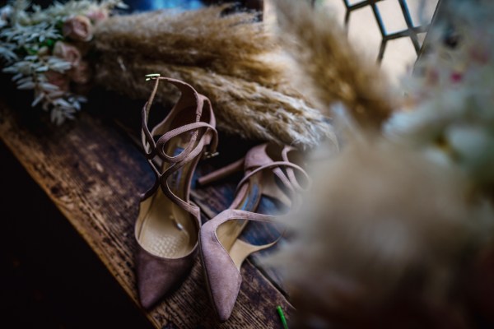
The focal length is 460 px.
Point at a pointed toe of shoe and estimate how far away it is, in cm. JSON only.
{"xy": [220, 275], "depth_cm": 39.8}
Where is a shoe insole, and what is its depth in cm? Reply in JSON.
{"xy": [170, 215], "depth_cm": 49.1}
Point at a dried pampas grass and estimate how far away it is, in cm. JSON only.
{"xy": [212, 70], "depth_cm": 54.4}
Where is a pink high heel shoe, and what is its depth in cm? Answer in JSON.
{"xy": [171, 192], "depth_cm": 45.9}
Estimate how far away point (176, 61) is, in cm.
55.5
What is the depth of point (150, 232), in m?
0.474
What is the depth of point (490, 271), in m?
0.246
